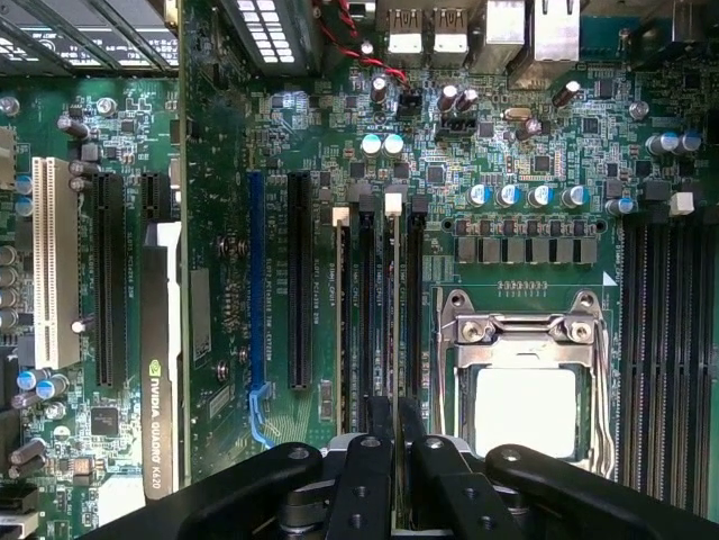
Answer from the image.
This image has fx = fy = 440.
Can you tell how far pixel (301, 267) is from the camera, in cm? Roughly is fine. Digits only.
19
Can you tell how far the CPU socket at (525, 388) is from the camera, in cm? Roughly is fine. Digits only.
19
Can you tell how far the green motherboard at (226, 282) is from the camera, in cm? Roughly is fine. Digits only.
15
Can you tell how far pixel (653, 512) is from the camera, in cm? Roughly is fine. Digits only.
8
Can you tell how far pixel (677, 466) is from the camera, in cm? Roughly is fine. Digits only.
19
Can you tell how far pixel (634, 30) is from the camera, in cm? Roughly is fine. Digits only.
18
